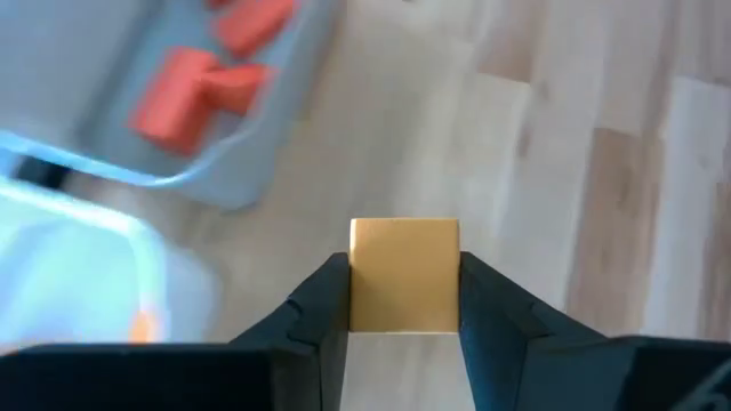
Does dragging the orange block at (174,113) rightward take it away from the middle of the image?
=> No
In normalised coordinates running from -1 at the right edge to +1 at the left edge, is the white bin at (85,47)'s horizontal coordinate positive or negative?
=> Positive
